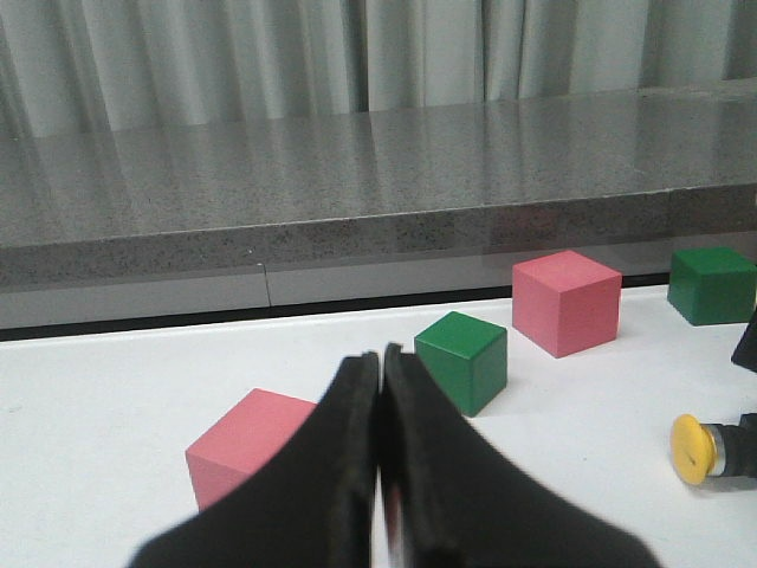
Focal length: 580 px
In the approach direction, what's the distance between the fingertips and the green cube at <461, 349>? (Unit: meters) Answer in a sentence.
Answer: Along the tool axis, the green cube at <461, 349> sits beyond the tool tip by 0.249 meters.
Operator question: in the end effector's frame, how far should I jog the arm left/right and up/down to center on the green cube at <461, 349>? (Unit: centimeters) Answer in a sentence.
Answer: It's 6.0 centimeters to the right and 12.3 centimeters down in the gripper's frame.
